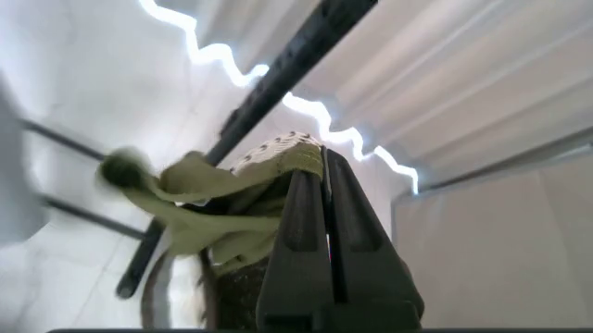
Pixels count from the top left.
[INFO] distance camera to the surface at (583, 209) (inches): 33.6
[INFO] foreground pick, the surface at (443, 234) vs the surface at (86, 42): surface at (86, 42)
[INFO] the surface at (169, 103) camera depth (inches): 35.5
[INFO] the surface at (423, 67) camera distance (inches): 37.9
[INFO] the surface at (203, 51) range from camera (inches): 40.5
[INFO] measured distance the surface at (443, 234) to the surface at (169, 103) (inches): 42.3
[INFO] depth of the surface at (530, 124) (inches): 41.7
